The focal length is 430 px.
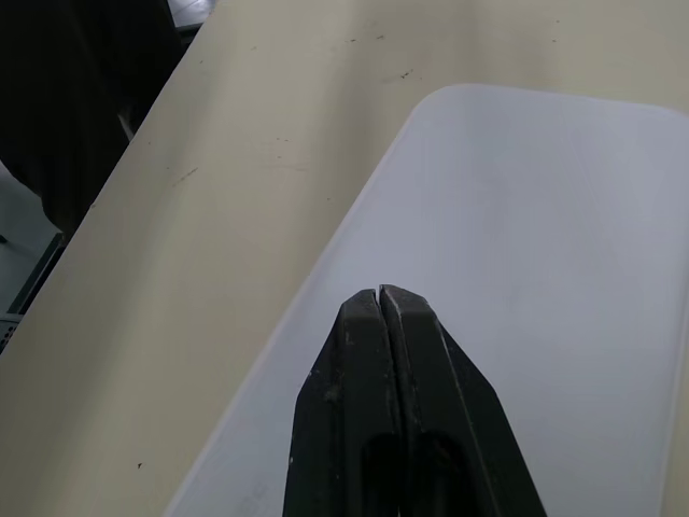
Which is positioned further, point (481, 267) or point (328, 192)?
point (328, 192)

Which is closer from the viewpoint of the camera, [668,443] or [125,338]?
[668,443]

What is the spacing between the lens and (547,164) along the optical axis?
0.494 ft

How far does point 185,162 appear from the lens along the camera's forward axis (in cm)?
20.6

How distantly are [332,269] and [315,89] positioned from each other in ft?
0.382

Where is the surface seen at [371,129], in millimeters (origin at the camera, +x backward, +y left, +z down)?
(-189, -14, -58)

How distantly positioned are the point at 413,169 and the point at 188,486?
0.129 metres

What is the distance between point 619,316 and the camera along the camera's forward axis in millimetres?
115

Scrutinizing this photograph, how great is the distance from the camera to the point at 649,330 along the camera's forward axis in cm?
11.2

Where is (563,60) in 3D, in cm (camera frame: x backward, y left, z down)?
(-19.0, -10.2, -9.1)

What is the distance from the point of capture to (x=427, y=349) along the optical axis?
0.225ft

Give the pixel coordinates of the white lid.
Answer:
(539, 248)

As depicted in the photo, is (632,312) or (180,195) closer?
(632,312)

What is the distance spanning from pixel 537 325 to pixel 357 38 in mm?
193

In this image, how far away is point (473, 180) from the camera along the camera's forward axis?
0.501ft

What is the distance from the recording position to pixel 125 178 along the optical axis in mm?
210

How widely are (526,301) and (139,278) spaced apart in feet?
0.467

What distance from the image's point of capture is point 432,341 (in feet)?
0.230
